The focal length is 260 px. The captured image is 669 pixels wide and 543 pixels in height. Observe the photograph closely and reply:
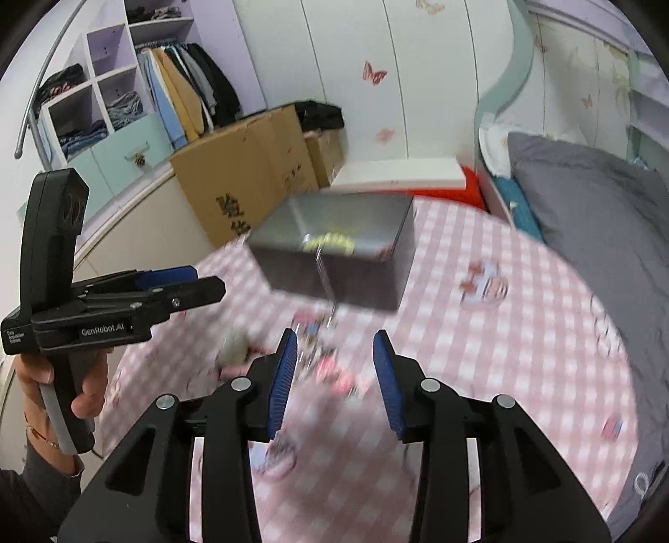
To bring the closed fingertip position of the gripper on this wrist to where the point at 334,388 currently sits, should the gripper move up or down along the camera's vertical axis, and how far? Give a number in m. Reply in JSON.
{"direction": "down", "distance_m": 0.051}

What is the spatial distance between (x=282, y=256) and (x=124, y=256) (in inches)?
32.82

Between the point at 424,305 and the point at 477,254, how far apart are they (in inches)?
3.62

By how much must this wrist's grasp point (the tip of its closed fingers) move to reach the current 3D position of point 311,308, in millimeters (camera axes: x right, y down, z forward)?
(-22, -2, 116)

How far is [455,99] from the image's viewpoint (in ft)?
3.139

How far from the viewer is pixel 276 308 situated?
0.837 feet

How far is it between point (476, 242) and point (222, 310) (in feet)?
0.964

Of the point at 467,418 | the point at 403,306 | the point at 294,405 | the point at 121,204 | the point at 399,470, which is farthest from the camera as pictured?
the point at 121,204

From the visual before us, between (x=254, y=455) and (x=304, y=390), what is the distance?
6.6 centimetres

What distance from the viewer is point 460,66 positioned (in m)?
0.817

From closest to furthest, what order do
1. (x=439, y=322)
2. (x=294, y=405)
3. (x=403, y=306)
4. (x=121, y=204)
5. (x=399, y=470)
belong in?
1. (x=399, y=470)
2. (x=294, y=405)
3. (x=439, y=322)
4. (x=403, y=306)
5. (x=121, y=204)

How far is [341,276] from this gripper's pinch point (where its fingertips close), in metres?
0.084

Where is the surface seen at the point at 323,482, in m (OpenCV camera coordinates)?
(-0.007, 0.139, 0.129)

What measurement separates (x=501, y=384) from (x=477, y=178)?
1.279 metres

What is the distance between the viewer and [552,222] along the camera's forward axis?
1.778ft

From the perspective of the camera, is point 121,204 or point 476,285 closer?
point 476,285

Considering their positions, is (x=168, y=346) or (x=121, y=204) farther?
(x=121, y=204)

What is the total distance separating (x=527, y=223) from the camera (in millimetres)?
646

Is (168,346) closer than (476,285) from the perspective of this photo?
No

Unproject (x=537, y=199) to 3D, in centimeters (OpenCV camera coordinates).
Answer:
(67.0, -23.7, 63.0)

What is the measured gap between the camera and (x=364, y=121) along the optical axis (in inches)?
46.67

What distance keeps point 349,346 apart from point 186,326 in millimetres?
195

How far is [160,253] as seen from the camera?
0.842 meters

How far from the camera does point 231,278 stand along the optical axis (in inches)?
12.09

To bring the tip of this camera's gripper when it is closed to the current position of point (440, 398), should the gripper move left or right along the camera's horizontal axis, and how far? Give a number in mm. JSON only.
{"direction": "right", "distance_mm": 31}

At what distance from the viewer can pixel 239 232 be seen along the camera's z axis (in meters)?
0.986

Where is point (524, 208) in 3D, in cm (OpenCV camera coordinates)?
(65.1, -21.8, 68.9)
